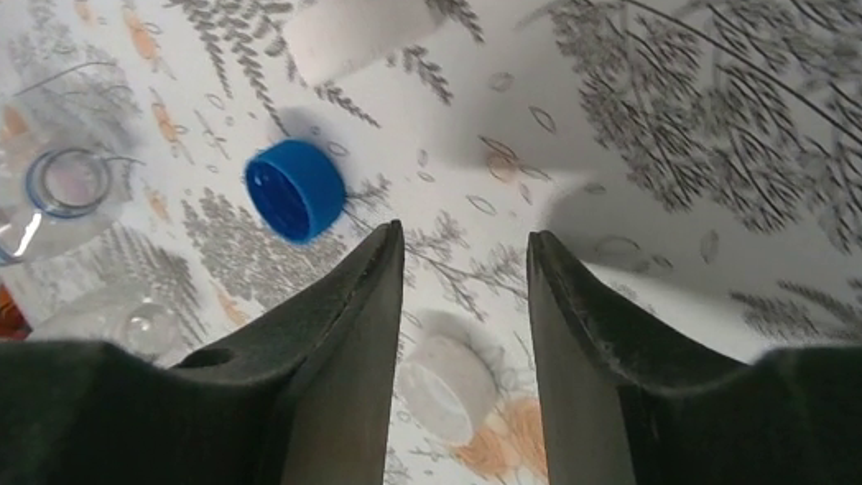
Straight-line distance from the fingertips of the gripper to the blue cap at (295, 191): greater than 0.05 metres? yes
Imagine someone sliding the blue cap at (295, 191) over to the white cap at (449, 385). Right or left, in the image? right
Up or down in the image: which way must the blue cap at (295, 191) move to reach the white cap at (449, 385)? down
